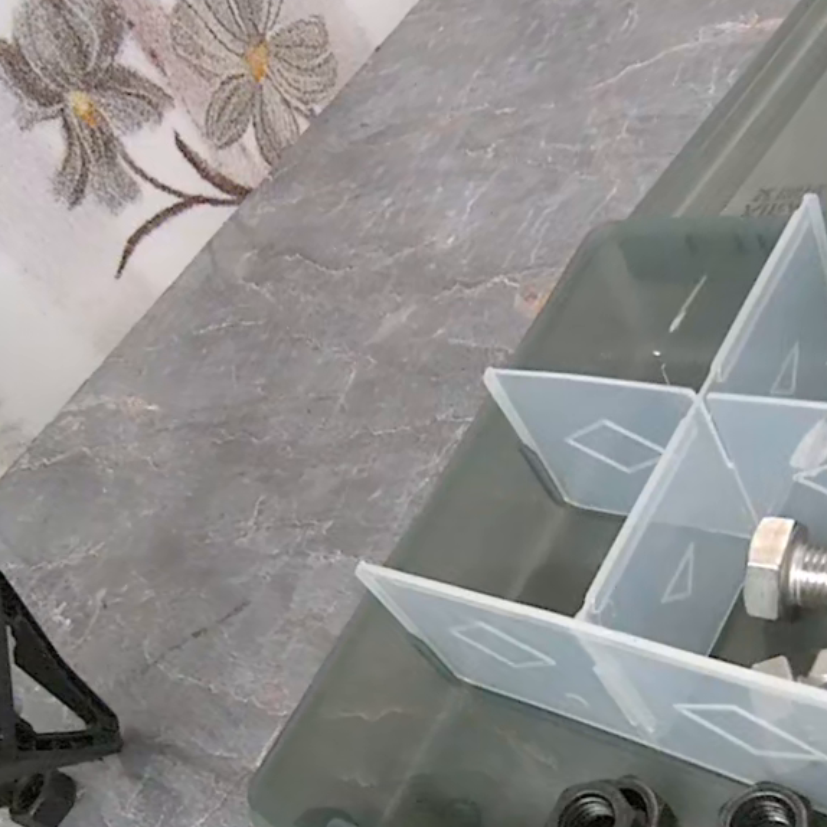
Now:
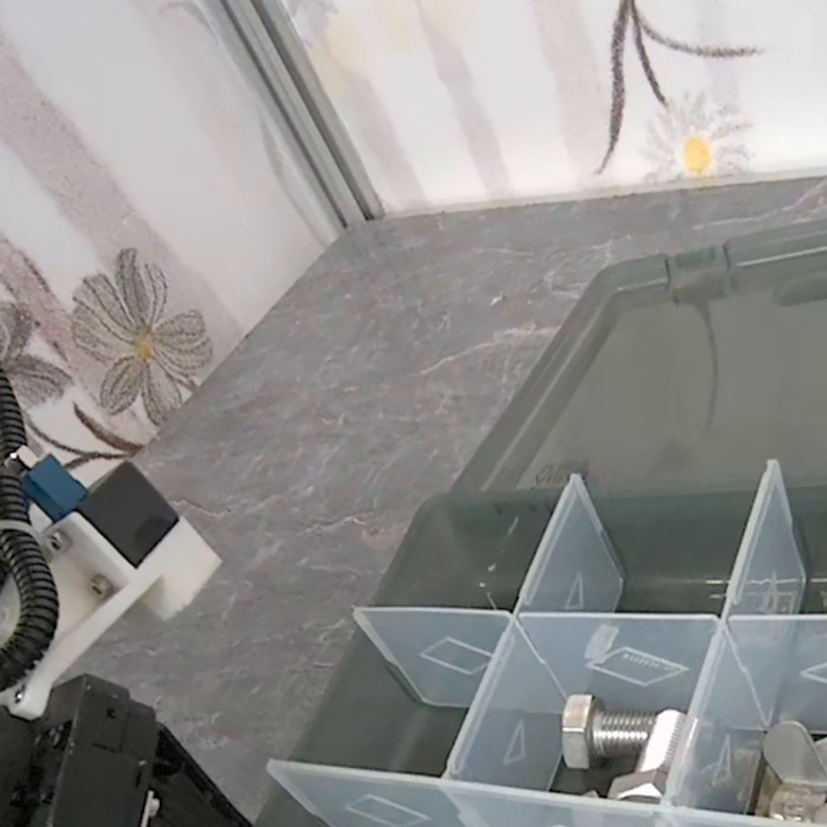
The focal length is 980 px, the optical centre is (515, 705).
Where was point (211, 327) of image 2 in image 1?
[335, 39]
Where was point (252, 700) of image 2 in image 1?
[371, 508]
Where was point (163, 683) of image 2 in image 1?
[267, 479]
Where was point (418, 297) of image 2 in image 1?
out of view
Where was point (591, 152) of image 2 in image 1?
out of view
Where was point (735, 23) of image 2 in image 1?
out of view
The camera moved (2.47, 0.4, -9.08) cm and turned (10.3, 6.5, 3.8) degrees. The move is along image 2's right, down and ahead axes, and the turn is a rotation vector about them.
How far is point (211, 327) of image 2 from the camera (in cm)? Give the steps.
Same point in image 1: (335, 39)
Lens distortion: small, but non-square pixels can throw off triangulation
Depth ≈ 74.3 cm
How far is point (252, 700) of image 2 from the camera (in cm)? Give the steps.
Same point in image 1: (371, 508)
Lens distortion: small, but non-square pixels can throw off triangulation
Depth ≈ 45.7 cm
